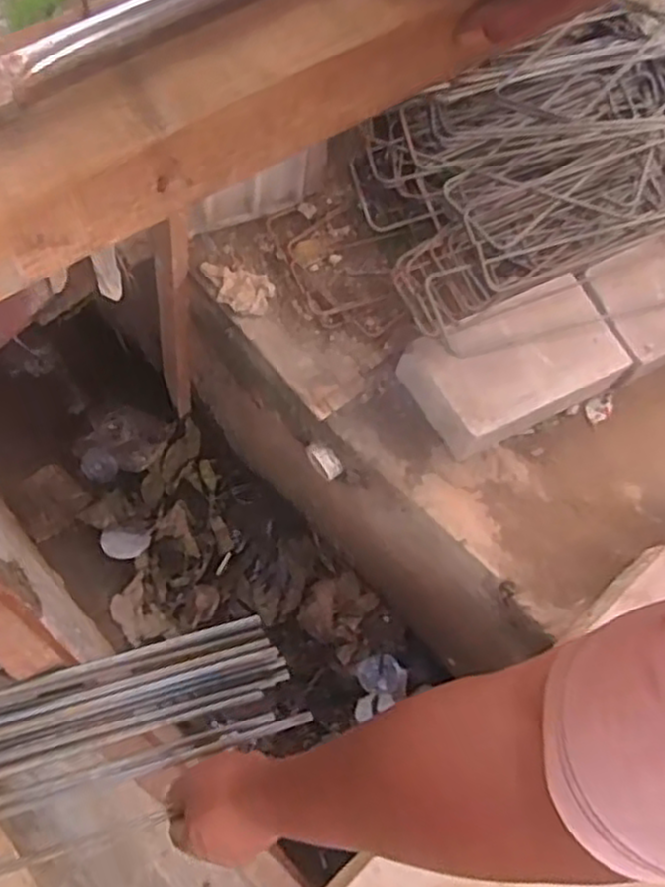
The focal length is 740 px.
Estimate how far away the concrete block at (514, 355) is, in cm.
128.0
